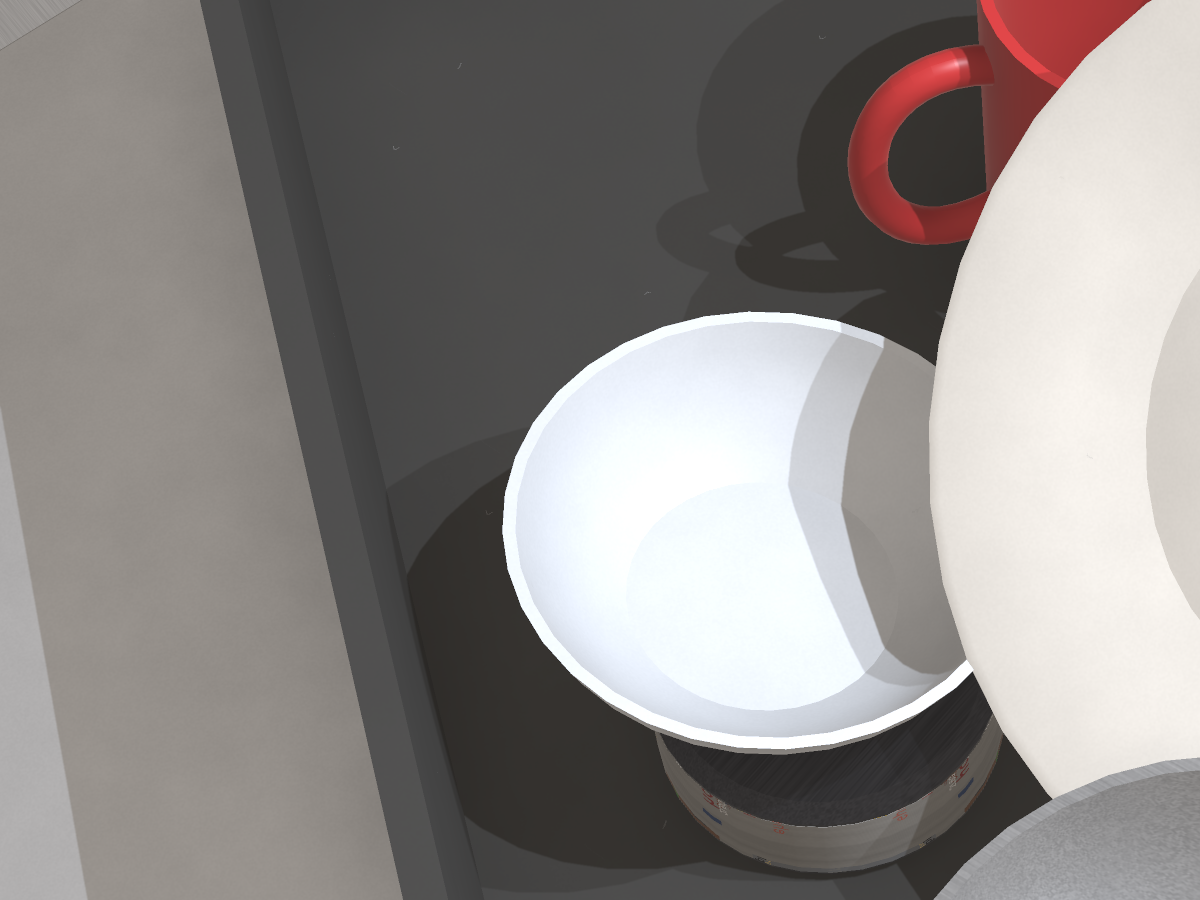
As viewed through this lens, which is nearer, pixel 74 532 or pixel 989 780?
pixel 989 780

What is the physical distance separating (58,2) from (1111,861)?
1.577 meters

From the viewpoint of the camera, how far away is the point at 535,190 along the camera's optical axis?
103.5 cm

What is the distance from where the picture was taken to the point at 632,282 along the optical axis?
101.6cm

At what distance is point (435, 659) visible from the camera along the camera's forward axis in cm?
96.4

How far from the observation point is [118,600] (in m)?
0.987

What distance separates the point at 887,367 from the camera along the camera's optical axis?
920 millimetres

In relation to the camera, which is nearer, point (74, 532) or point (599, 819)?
point (599, 819)

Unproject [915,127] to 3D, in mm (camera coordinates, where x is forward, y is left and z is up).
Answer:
(1031, -85, 87)

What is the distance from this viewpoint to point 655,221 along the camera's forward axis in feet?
3.364

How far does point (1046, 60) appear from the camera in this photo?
39.42 inches

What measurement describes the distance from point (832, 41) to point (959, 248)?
7.7cm

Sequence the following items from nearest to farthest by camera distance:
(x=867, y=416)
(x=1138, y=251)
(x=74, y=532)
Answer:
(x=1138, y=251) < (x=867, y=416) < (x=74, y=532)

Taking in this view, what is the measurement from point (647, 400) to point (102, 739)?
0.545 feet

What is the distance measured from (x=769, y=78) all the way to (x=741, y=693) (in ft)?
0.710

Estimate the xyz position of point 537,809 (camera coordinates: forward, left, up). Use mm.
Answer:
(939, 15, -88)

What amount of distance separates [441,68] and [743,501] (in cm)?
19.3

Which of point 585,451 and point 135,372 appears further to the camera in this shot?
point 135,372

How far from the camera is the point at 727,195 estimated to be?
1027 millimetres

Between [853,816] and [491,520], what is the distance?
142mm

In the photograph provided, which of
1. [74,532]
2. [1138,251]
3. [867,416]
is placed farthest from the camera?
[74,532]

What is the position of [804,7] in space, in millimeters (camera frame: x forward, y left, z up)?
(1057, -56, 122)

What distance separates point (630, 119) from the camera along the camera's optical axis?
3.424ft
